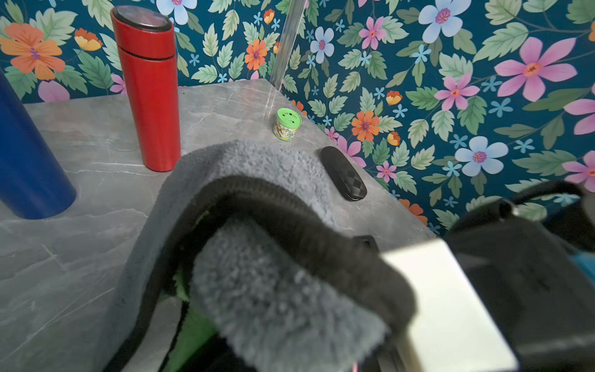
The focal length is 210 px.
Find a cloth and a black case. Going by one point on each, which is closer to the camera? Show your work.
Cloth: pixel (258, 167), depth ≈ 6.7 cm
Black case: pixel (344, 173), depth ≈ 49.3 cm
Depths: 6.7 < 49.3
Closer to the camera: cloth
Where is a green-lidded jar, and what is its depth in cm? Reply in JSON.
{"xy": [288, 124], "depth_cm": 50.1}
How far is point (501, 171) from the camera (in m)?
0.429
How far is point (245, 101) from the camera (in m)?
0.565
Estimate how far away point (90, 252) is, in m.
0.263
